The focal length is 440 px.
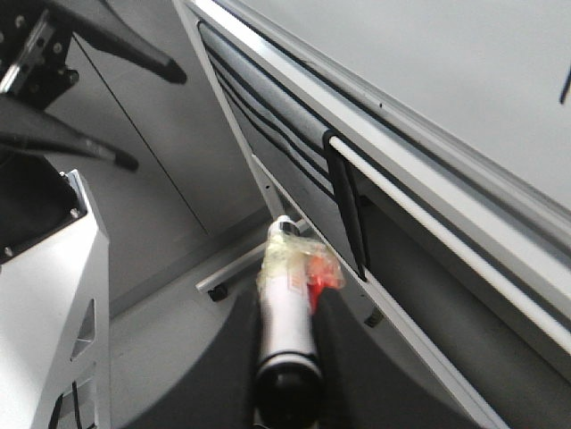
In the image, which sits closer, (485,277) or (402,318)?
(485,277)

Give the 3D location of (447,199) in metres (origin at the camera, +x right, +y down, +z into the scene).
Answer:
(0.107, -0.004, 0.295)

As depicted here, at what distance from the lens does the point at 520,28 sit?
7.04 inches

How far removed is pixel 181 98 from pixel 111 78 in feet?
0.48

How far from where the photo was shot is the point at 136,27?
0.83 m

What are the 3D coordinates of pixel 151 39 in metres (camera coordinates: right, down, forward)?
(-0.267, -0.320, 0.853)

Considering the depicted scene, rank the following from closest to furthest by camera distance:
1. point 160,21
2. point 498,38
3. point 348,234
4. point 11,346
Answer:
point 498,38
point 11,346
point 348,234
point 160,21

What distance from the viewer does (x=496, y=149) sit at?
0.754 feet

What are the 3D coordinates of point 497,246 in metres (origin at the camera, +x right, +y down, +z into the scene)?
(0.128, 0.025, 0.271)

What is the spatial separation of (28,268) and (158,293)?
96.6 centimetres

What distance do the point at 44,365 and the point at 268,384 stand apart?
0.41 metres

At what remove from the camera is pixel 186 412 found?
2.55 inches

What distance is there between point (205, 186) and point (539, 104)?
1019 mm

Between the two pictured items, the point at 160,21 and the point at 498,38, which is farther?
the point at 160,21

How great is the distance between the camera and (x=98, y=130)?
0.93 meters

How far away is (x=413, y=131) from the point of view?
28.7 centimetres

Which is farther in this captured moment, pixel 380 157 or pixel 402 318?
pixel 402 318

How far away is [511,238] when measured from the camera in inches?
10.21

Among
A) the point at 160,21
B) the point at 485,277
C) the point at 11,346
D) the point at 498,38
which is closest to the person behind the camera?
the point at 498,38

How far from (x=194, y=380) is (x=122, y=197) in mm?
1073

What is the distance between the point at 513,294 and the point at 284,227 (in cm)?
20.6

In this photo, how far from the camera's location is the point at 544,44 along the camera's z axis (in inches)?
6.81

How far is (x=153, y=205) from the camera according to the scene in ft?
3.71
